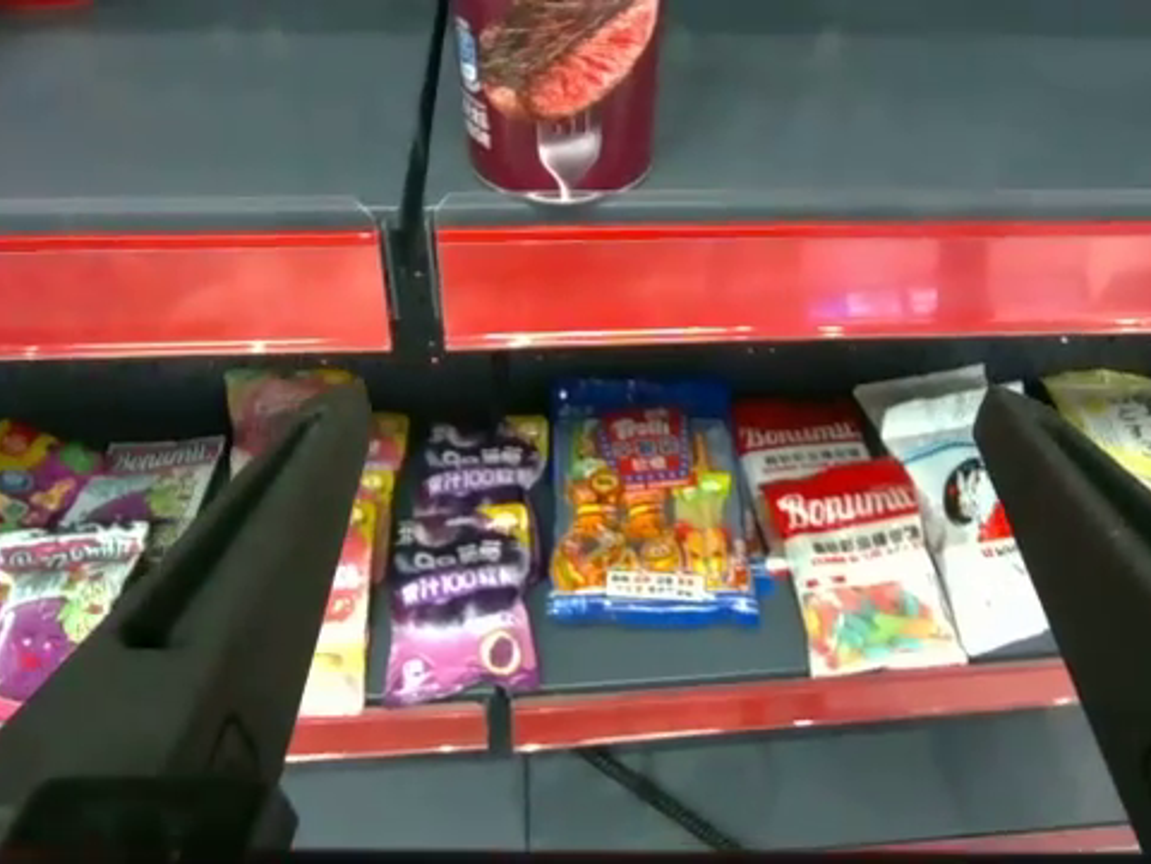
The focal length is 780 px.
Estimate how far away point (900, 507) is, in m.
0.63
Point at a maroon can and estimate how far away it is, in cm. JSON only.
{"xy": [555, 56], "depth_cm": 22.2}
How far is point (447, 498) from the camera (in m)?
0.65
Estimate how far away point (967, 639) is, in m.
0.60
